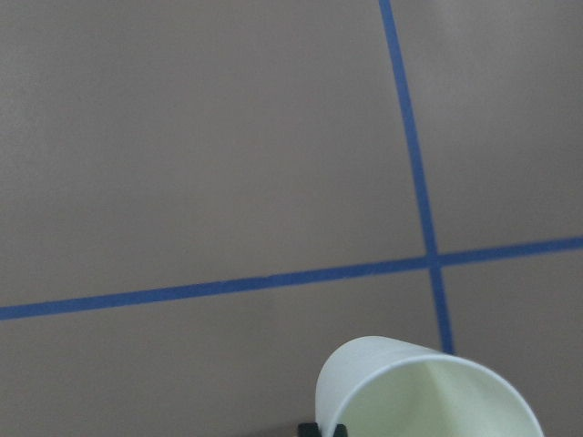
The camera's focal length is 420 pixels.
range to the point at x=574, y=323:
34.6 centimeters
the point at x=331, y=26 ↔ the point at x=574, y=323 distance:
33.7 centimeters
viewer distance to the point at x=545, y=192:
37.2 centimeters
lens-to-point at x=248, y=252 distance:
34.9 centimeters
